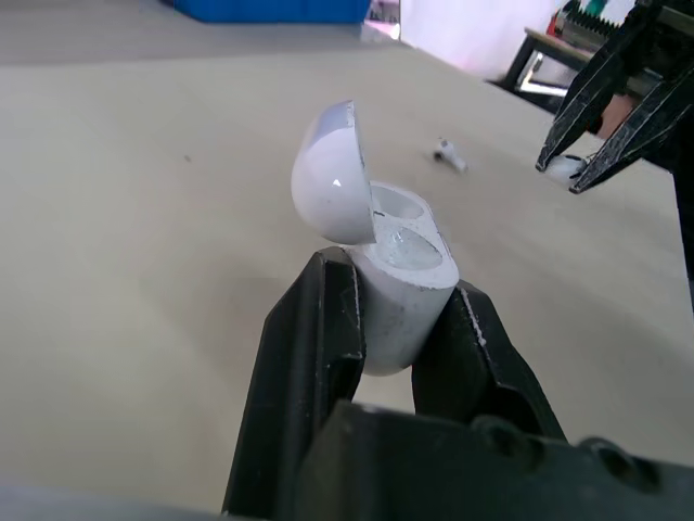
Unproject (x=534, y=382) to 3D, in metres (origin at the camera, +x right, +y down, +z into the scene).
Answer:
(0.028, 0.019, 0.064)

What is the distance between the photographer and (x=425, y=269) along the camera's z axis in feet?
0.245

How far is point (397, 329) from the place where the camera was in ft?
0.246

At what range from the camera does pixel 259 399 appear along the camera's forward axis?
0.060 metres

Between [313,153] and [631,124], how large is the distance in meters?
0.147

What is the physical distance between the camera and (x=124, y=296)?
13.4cm

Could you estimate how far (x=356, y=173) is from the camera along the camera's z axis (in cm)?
6.9

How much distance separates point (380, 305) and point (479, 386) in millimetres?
21

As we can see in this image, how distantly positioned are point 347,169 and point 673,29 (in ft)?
0.566

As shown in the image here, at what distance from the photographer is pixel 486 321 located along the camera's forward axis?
0.230ft

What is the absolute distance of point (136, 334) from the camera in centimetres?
12.6

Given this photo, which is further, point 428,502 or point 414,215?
point 414,215

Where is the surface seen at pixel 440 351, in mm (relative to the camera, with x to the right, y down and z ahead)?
(16, 16, 74)

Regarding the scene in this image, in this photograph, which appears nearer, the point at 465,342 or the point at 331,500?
the point at 331,500

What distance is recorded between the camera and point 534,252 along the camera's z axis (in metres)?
0.249

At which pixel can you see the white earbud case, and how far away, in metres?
(407, 255), 0.077 metres

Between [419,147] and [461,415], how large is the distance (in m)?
0.281

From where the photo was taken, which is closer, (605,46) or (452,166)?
(605,46)
